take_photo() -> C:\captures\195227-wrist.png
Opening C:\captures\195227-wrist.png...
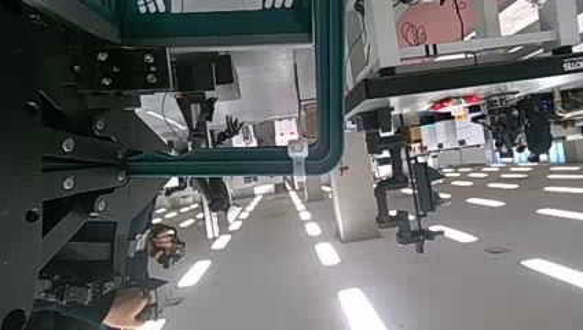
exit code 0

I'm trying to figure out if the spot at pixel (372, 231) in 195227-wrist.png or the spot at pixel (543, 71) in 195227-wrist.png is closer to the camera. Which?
In the comparison between the spot at pixel (372, 231) in 195227-wrist.png and the spot at pixel (543, 71) in 195227-wrist.png, the closer to the camera is the spot at pixel (543, 71) in 195227-wrist.png.
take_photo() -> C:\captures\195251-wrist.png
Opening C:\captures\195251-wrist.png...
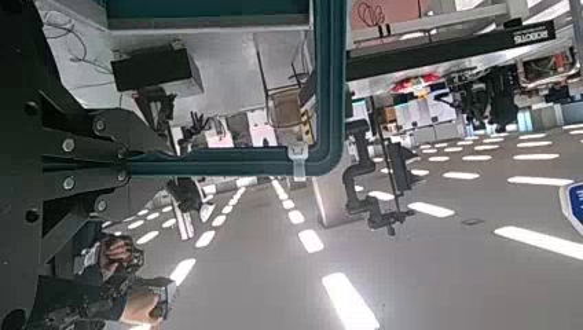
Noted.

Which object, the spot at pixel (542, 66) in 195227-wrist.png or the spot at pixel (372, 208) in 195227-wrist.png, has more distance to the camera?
Of the pair the spot at pixel (542, 66) in 195227-wrist.png and the spot at pixel (372, 208) in 195227-wrist.png, the one farther out is the spot at pixel (372, 208) in 195227-wrist.png.
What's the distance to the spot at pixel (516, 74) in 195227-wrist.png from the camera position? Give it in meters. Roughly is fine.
The spot at pixel (516, 74) in 195227-wrist.png appears at a camera distance of 1.4 meters.
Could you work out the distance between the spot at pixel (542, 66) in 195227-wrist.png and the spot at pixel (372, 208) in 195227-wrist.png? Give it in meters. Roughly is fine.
From the spot at pixel (542, 66) in 195227-wrist.png to the spot at pixel (372, 208) in 195227-wrist.png it is 4.4 meters.
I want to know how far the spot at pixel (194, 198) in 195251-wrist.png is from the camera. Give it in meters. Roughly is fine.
In camera coordinates, the spot at pixel (194, 198) in 195251-wrist.png has a depth of 2.4 meters.
